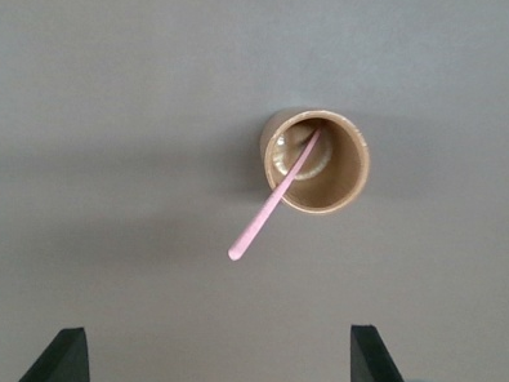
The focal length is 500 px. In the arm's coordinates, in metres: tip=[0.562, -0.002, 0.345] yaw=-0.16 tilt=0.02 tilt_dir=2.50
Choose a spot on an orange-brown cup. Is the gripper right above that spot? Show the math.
Orange-brown cup: pixel (330, 181)
Spot straight below the gripper: (243, 180)
Offset right in the picture ≈ 0.080 m
Offset up in the picture ≈ 0.007 m
Picture right, in the arm's axes = (cos(yaw), sin(yaw)) = (cos(-0.16), sin(-0.16)) = (0.987, -0.159)
Picture up, in the arm's axes = (-sin(yaw), cos(yaw)) = (0.159, 0.987)
Move = offset right * picture right + offset up * picture up = 0.080 * (0.987, -0.159) + 0.007 * (0.159, 0.987) = (0.080, -0.006) m
Goal = tip + move = (0.562, -0.002) + (0.080, -0.006) = (0.642, -0.008) m
Length of the move = sqrt(0.080^2 + (-0.006)^2) = 0.080 m
Lined up (within 0.02 m)? 0.080 >= 0.02, so no
